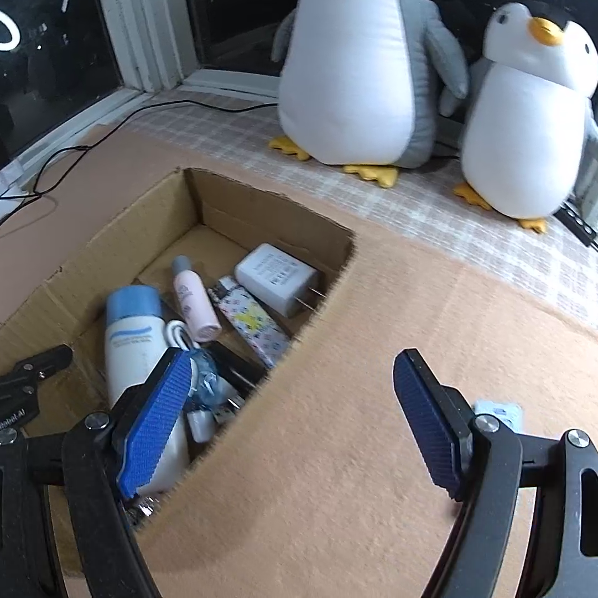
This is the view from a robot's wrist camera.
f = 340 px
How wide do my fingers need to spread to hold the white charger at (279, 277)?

3.8cm

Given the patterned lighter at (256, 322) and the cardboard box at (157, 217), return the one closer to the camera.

the patterned lighter

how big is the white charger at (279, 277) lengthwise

5.6cm

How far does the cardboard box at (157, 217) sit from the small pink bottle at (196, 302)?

9.0cm

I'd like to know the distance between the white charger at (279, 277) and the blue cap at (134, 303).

10.4cm

